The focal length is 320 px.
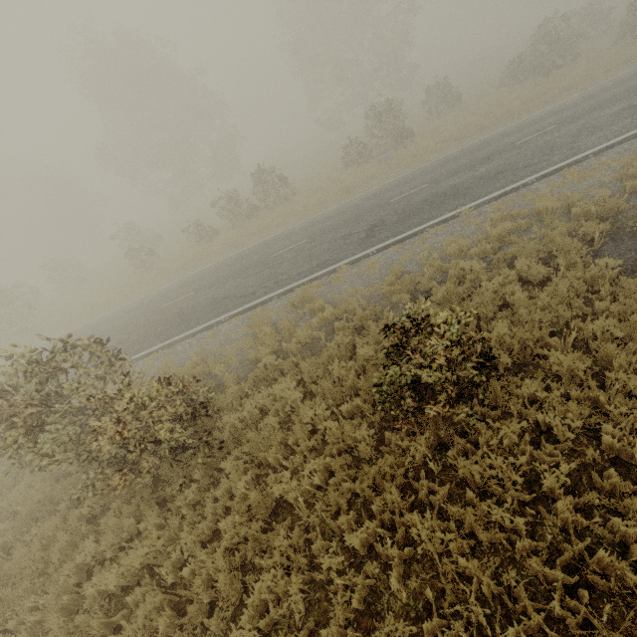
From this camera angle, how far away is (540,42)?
22281 millimetres

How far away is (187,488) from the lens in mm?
6430

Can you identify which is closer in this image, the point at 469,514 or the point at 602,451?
the point at 469,514

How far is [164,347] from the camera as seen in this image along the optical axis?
11.8 metres

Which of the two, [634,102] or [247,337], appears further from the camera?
[634,102]

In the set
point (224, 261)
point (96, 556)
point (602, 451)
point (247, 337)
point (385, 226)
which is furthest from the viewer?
point (224, 261)

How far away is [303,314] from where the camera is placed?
9867mm

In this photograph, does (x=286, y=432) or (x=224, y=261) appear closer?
(x=286, y=432)

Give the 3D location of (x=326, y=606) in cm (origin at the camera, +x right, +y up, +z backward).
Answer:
(11, -375, -415)

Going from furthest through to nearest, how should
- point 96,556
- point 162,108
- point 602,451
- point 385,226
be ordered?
point 162,108 → point 385,226 → point 96,556 → point 602,451

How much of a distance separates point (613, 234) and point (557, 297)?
3.23m

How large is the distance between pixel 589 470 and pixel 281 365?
248 inches

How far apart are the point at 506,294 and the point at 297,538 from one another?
636cm

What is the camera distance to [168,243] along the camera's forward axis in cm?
2766

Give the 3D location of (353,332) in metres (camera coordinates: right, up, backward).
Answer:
(0.92, -0.38, -8.31)

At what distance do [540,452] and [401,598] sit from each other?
2574 millimetres

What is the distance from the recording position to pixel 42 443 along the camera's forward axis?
19.0 ft

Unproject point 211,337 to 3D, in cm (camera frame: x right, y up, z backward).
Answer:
(-370, -67, -1101)
